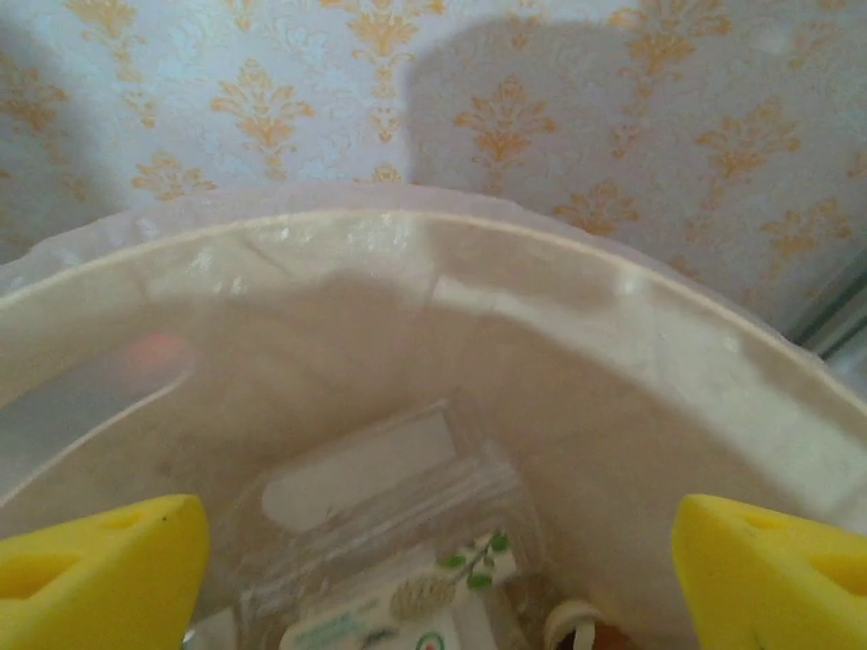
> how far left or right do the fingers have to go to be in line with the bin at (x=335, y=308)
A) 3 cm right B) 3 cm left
B) 3 cm left
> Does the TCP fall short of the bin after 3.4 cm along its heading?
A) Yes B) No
A) Yes
